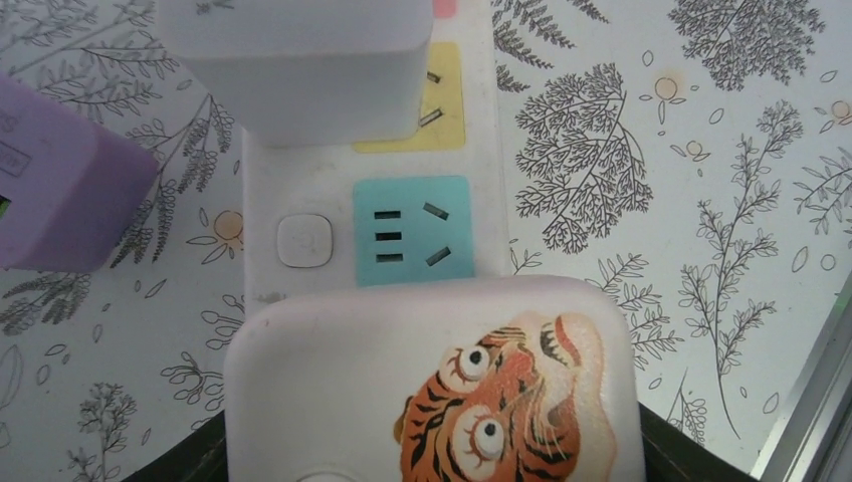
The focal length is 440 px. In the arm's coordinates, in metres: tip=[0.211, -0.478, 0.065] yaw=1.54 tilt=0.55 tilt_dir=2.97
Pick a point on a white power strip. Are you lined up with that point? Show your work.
White power strip: pixel (299, 180)
Going straight down, the gripper lands at: (436, 396)
Gap right in the image ≈ -0.036 m
Gap up in the image ≈ 0.055 m
Image right, in the arm's axes = (cos(yaw), sin(yaw)) = (cos(1.54), sin(1.54)) = (0.031, 1.000)
Image up, in the arm's axes = (-sin(yaw), cos(yaw)) = (-1.000, 0.031)
Move = gap right · image right + gap up · image up = -0.036 · (0.031, 1.000) + 0.055 · (-1.000, 0.031) = (-0.056, -0.034) m
Target = tip + move = (0.211, -0.478) + (-0.056, -0.034) = (0.155, -0.512) m
Length of the move = √((-0.056)² + (-0.034)²) = 0.066 m
Lined up (within 0.02 m)? 0.066 ≥ 0.02, so no
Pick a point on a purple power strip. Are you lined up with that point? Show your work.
Purple power strip: pixel (78, 173)
Going straight down, the gripper lands at: (436, 396)
Gap right in the image ≈ -0.099 m
Gap up in the image ≈ 0.057 m
Image right, in the arm's axes = (cos(yaw), sin(yaw)) = (cos(1.54), sin(1.54)) = (0.031, 1.000)
Image up, in the arm's axes = (-sin(yaw), cos(yaw)) = (-1.000, 0.031)
Move = gap right · image right + gap up · image up = -0.099 · (0.031, 1.000) + 0.057 · (-1.000, 0.031) = (-0.060, -0.097) m
Target = tip + move = (0.211, -0.478) + (-0.060, -0.097) = (0.151, -0.575) m
Length of the move = √((-0.060)² + (-0.097)²) = 0.114 m
Lined up (within 0.02 m)? 0.114 ≥ 0.02, so no
